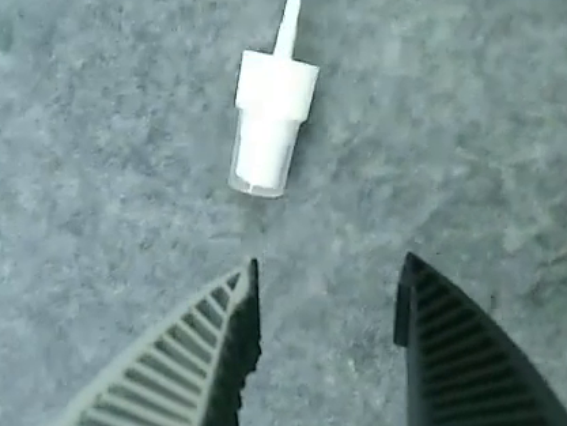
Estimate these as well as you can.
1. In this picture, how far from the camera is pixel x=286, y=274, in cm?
21.3 cm.
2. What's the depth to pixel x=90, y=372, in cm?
22.7 cm.
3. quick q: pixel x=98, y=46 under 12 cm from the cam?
No.
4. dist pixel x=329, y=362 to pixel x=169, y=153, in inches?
3.6 in.
